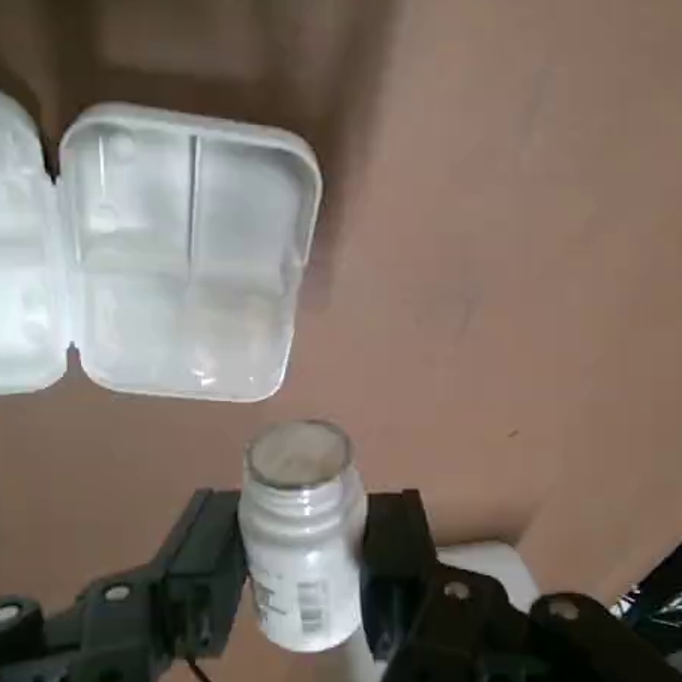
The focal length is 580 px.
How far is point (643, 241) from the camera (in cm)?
25.0
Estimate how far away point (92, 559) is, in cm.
32.7
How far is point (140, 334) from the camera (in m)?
0.209
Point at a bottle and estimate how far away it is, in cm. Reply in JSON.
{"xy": [304, 497], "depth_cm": 11.3}
